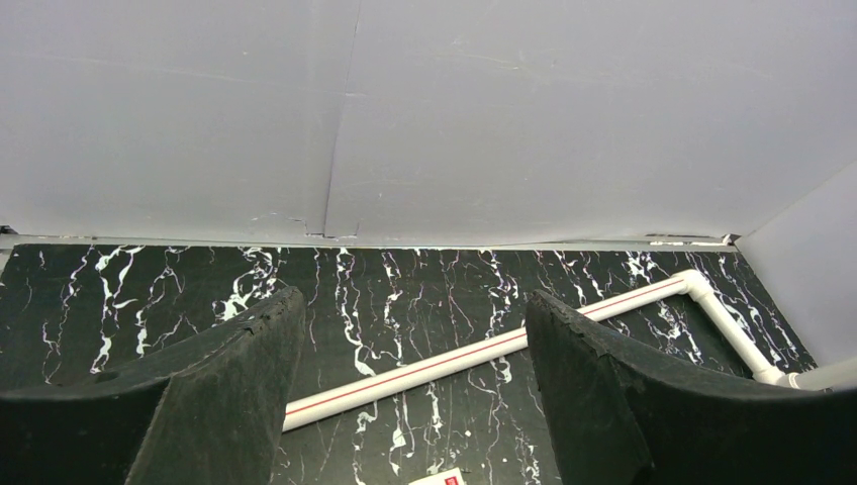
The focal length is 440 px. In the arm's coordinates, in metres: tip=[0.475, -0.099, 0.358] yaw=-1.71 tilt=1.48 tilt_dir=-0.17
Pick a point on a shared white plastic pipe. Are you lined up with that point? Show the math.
Shared white plastic pipe: at (379, 386)
Going straight down, the gripper lands at: (330, 459)
Offset right in the image ≈ 0.044 m
Offset up in the image ≈ 0.073 m
Image right, in the arm's axes = (cos(yaw), sin(yaw)) = (cos(-1.71), sin(-1.71)) = (-0.139, -0.990)
Image up, in the arm's axes = (-sin(yaw), cos(yaw)) = (0.990, -0.139)
Move = offset right × image right + offset up × image up = 0.044 × (-0.139, -0.990) + 0.073 × (0.990, -0.139) = (0.066, -0.054) m
Goal = tip + move = (0.475, -0.099) + (0.066, -0.054) = (0.541, -0.153) m
Distance to move = √(0.066² + (-0.054)²) = 0.085 m
Lined up (within 0.02 m)? 0.085 ≥ 0.02, so no
